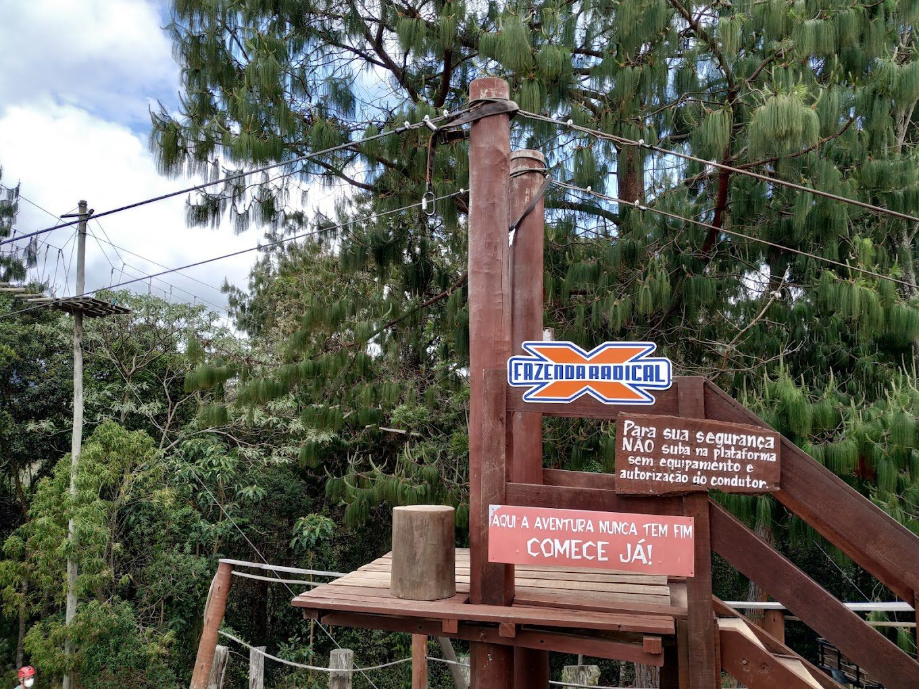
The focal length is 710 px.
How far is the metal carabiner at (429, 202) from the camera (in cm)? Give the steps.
Edges: (429, 185), (429, 216)
Actual size ~ 18.6 cm
Size in pixels = 216 - 185 = 31 px
Depth = focal length * actual size / size in pixels = 710 * 18.6 / 31 = 426.0 cm
